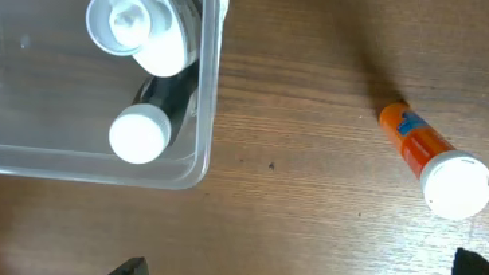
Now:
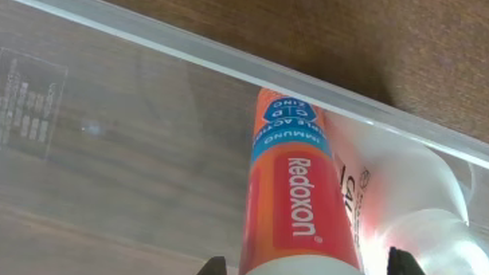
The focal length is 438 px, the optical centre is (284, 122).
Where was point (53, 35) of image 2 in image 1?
out of view
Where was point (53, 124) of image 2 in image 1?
[2, 44]
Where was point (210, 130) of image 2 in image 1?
hidden
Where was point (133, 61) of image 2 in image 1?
out of view
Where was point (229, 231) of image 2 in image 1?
[128, 94]
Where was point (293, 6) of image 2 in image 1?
out of view
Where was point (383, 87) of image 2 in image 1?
out of view
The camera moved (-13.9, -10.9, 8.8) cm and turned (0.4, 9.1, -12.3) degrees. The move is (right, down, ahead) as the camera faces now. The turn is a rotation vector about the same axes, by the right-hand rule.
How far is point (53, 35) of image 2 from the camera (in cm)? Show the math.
In image 1: out of view, so can't triangulate
Depth by eye ≈ 19.9 cm
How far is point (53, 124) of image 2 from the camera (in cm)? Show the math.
In image 1: (2, 44)
Lens distortion: small
With the camera's turn undone = (2, 44) rotated by (-0.4, -9.1, 12.3) degrees = (-80, -36)
Parallax in y = -36 - 124 = -160 px
Pixels from centre = -36 - 122 = -158 px
Depth = (focal length * move down - pixels from centre * move ahead) / parallax = (438 * (-10.9) - (-158) * 8.8) / (-160) = (-4774.2 - (-1390.4)) / (-160) = -3383.8 / (-160) = 21.1 cm
